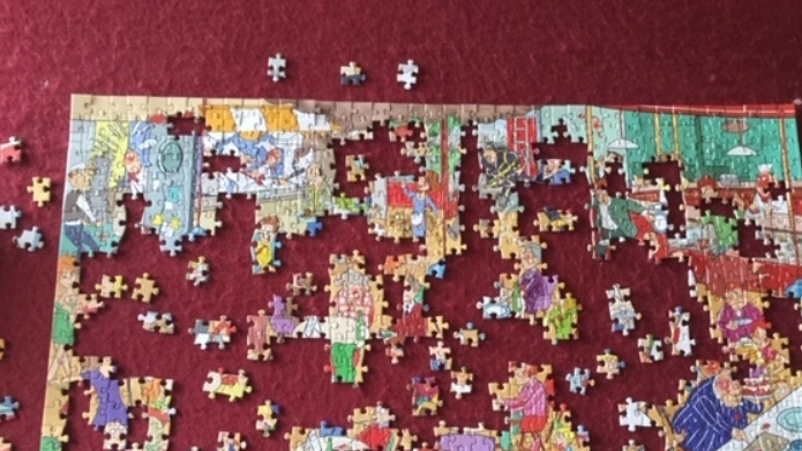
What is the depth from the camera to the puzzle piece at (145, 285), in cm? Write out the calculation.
Opposite edges: (145, 272), (145, 302)
Physical size parallel to the image plane ~ 2.7 cm
Size in the image = 302 - 272 = 30 px
Focal length ~ 830 px
Distance = focal length * physical size / size in the image = 830 * 2.7 / 30 = 74.7 cm
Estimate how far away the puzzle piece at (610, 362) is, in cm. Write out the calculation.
Opposite edges: (596, 355), (619, 374)
Physical size parallel to the image plane ~ 2.6 cm
Size in the image = sqrt((619 - 596)**2 + (374 - 355)**2) = 30 px
Distance = focal length * physical size / size in the image = 830 * 2.6 / 30 = 71.9 cm
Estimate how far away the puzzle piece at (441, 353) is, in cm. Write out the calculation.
Opposite edges: (440, 340), (440, 370)
Physical size parallel to the image plane ~ 2.7 cm
Size in the image = 370 - 340 = 30 px
Distance = focal length * physical size / size in the image = 830 * 2.7 / 30 = 74.7 cm
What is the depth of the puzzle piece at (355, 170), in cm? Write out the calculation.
Opposite edges: (357, 154), (357, 181)
Physical size parallel to the image plane ~ 2.5 cm
Size in the image = 181 - 154 = 27 px
Distance = focal length * physical size / size in the image = 830 * 2.5 / 27 = 76.9 cm
